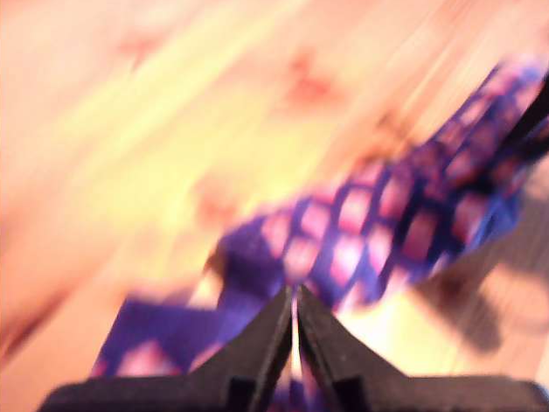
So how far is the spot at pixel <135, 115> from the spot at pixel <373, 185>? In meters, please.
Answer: ~0.163 m.
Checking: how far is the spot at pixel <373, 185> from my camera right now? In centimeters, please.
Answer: ~25.1 cm.
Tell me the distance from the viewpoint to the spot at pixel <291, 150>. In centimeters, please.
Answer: ~27.5 cm.
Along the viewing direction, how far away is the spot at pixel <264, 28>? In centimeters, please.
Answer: ~32.7 cm.
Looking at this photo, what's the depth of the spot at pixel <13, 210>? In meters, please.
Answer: ~0.223 m.
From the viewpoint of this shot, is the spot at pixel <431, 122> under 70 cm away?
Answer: Yes.
